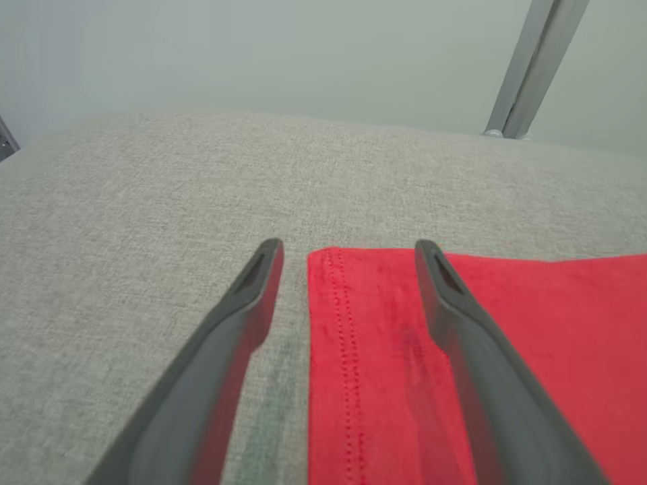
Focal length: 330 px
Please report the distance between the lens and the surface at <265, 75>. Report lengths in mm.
Close to 534 millimetres.
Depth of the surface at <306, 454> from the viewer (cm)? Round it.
Its depth is about 11 centimetres.
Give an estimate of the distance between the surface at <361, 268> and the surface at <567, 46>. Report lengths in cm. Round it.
Close to 53 centimetres.
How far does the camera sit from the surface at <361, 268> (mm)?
162 millimetres.
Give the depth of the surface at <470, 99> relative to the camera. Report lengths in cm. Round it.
Maybe 52 centimetres.
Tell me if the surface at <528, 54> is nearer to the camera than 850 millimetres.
Yes.
